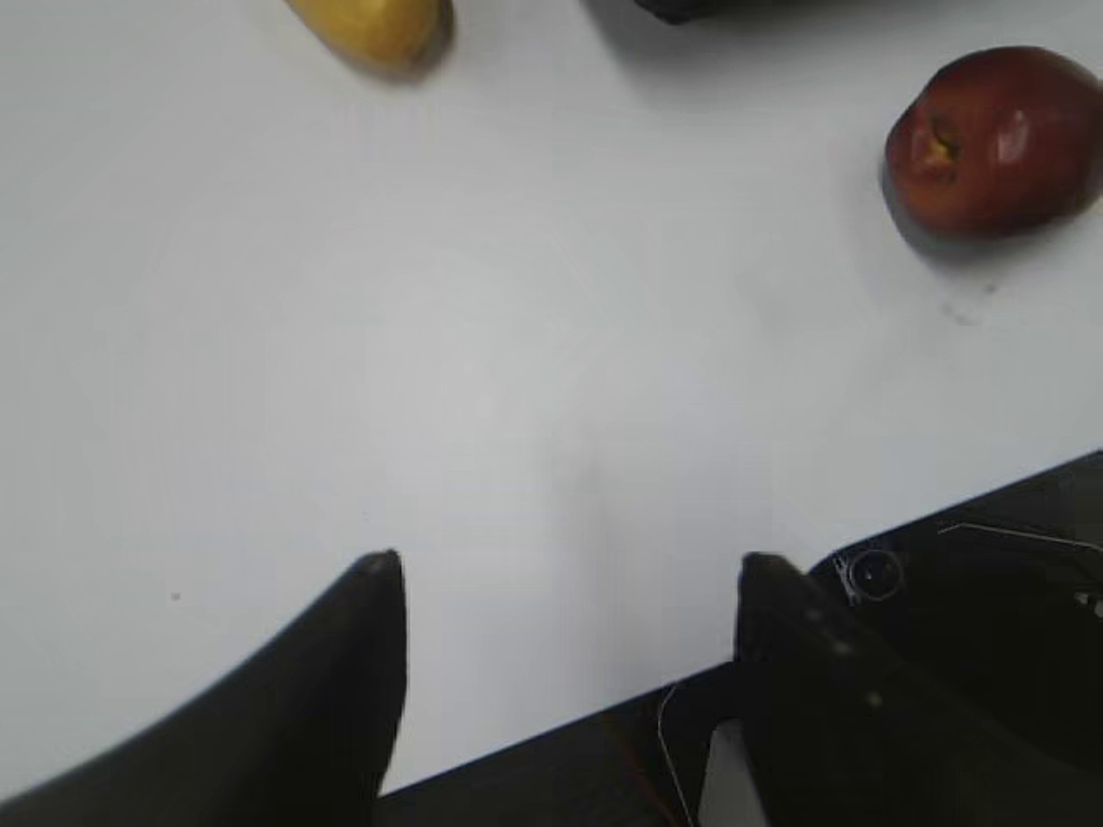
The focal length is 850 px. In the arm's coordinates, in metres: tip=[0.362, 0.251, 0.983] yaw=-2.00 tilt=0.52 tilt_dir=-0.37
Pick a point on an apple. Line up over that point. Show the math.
Apple: at (997, 136)
Where the gripper would land: (578, 555)
Offset right in the image ≈ 0.144 m
Offset up in the image ≈ 0.147 m
Image right, in the arm's axes = (cos(yaw), sin(yaw)) = (cos(-2.00), sin(-2.00)) = (-0.416, -0.909)
Image up, in the arm's axes = (-sin(yaw), cos(yaw)) = (0.909, -0.416)
Move = offset right × image right + offset up × image up = 0.144 × (-0.416, -0.909) + 0.147 × (0.909, -0.416) = (0.074, -0.192) m
New position = tip + move = (0.362, 0.251) + (0.074, -0.192) = (0.436, 0.059) m
Distance to move = √(0.074² + (-0.192)²) = 0.206 m
Lined up already (within 0.02 m)? 0.206 ≥ 0.02, so no
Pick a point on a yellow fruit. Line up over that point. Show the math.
Yellow fruit: at (376, 26)
Where the gripper would land: (578, 555)
Offset right in the image ≈ -0.084 m
Offset up in the image ≈ 0.212 m
Image right, in the arm's axes = (cos(yaw), sin(yaw)) = (cos(-2.00), sin(-2.00)) = (-0.416, -0.909)
Image up, in the arm's axes = (-sin(yaw), cos(yaw)) = (0.909, -0.416)
Move = offset right × image right + offset up × image up = -0.084 × (-0.416, -0.909) + 0.212 × (0.909, -0.416) = (0.228, -0.012) m
New position = tip + move = (0.362, 0.251) + (0.228, -0.012) = (0.590, 0.239) m
Distance to move = √(0.228² + (-0.012)²) = 0.228 m
Lined up already (within 0.02 m)? 0.228 ≥ 0.02, so no
